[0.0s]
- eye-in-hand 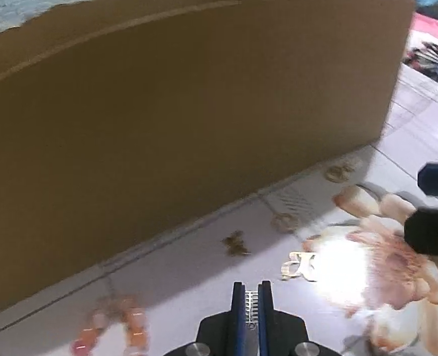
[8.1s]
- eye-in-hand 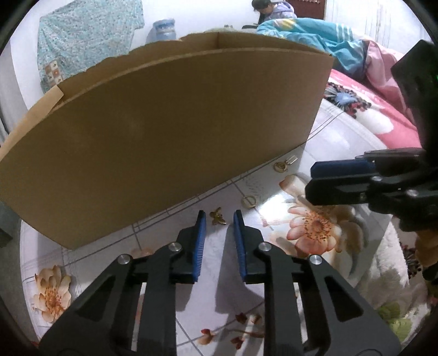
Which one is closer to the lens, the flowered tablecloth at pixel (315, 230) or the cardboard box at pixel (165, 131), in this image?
The cardboard box.
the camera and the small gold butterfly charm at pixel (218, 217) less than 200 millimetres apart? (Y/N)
Y.
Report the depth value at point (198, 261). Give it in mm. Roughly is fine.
77 millimetres.
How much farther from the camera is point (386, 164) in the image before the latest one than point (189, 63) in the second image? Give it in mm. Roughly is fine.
136 millimetres.
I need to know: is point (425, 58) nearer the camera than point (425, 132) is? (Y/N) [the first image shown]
N.
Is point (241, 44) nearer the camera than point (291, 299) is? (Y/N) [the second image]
N.
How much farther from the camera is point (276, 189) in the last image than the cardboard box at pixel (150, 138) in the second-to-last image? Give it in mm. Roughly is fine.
25 millimetres.
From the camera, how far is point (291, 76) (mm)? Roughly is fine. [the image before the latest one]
137 millimetres.
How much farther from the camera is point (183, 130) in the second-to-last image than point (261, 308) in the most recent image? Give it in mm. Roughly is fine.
43 millimetres.
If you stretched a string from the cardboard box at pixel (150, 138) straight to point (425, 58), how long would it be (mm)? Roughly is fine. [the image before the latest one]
346 millimetres.
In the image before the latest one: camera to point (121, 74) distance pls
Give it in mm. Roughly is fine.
101 millimetres.
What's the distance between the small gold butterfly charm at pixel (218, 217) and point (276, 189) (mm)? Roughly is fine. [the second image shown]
59 millimetres.
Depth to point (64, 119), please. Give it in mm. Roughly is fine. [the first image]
101 millimetres.
